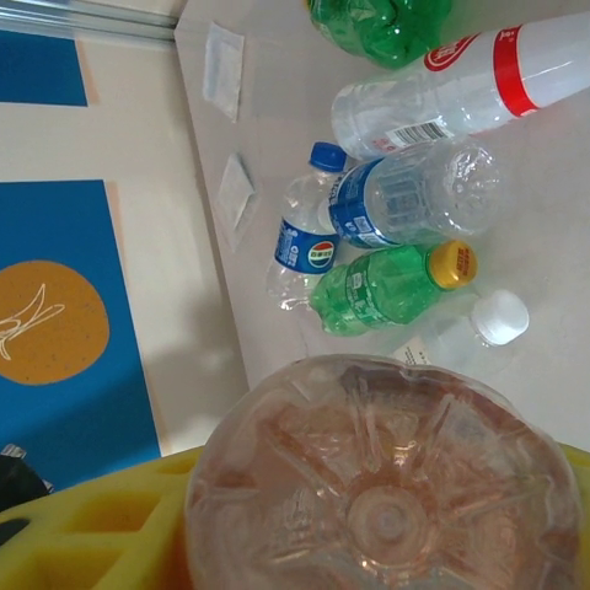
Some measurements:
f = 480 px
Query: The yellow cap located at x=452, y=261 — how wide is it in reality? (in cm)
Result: 3.1
